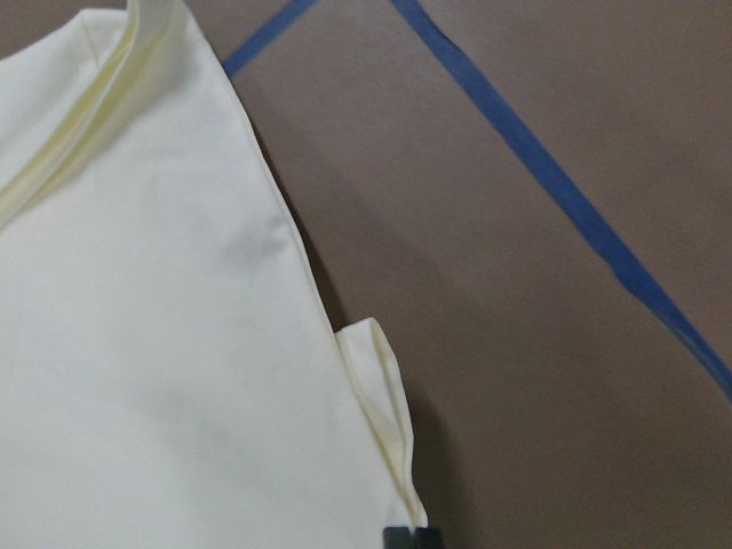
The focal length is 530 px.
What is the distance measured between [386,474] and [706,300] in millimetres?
129

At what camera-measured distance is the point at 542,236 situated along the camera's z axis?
20.7 cm

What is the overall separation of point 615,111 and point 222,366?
189mm

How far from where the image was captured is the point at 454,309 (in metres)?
0.214

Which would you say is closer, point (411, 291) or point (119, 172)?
point (411, 291)

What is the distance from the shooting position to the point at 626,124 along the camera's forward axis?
20.2 cm

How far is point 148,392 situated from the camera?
23.5cm

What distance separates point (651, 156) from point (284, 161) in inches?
5.97

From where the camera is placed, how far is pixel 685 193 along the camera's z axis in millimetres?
193

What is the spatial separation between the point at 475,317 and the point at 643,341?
0.200 feet

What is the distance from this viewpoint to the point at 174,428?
22.8 centimetres

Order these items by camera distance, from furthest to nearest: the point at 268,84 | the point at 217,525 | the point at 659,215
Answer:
the point at 268,84 > the point at 217,525 > the point at 659,215

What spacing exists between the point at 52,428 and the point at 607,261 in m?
0.260

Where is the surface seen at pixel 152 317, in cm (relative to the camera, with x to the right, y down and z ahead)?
(-9.8, 2.0, 24.2)

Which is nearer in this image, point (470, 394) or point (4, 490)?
point (470, 394)

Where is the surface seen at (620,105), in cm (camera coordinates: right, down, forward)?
(9.7, -6.4, 20.3)

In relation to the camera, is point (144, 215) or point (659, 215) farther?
point (144, 215)

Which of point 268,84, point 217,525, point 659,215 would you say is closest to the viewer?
point 659,215

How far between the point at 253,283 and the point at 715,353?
0.591ft

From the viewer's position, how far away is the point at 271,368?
0.715 feet

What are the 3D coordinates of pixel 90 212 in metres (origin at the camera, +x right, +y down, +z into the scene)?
(-0.139, -0.030, 0.265)

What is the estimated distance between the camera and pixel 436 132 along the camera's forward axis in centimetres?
22.3

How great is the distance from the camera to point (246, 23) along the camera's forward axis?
0.257 m
